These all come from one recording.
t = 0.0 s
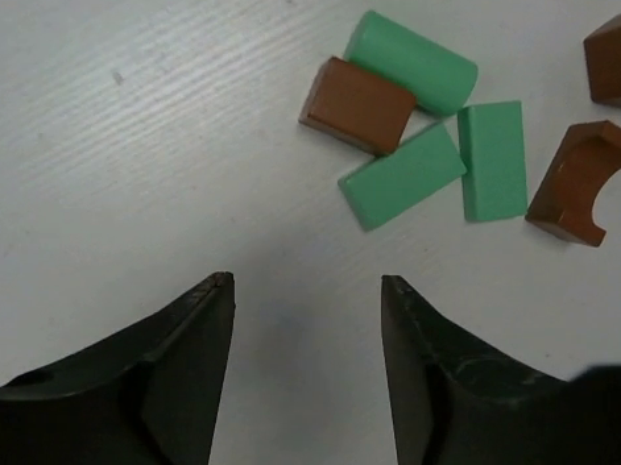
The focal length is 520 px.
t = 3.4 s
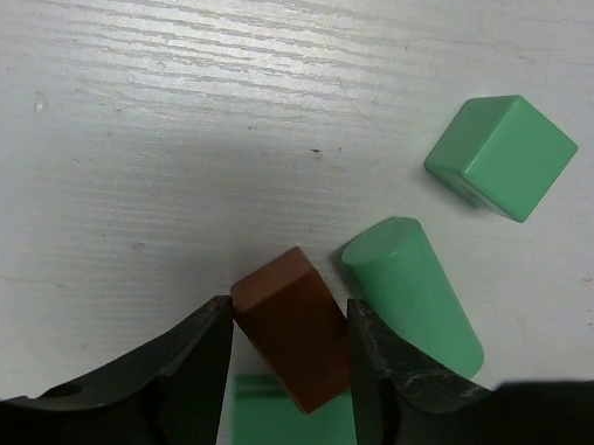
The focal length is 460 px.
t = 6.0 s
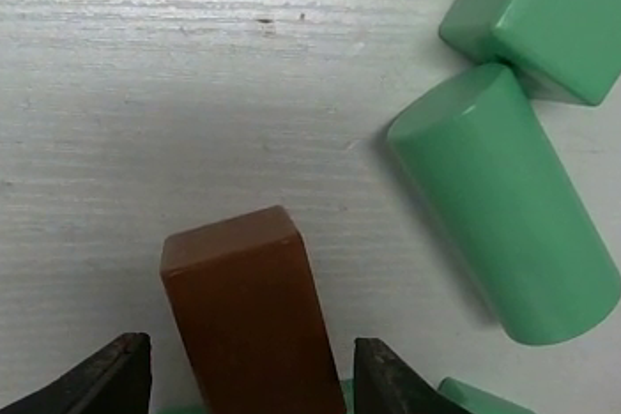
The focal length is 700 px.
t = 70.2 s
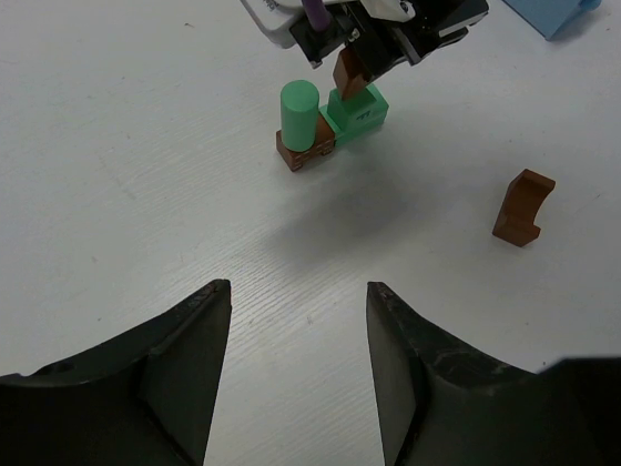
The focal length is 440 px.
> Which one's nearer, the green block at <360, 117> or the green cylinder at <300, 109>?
The green cylinder sits closer.
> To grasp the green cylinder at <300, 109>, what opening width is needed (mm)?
28 mm
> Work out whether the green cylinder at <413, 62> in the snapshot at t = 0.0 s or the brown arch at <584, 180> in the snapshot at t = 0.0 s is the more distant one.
The brown arch is farther.
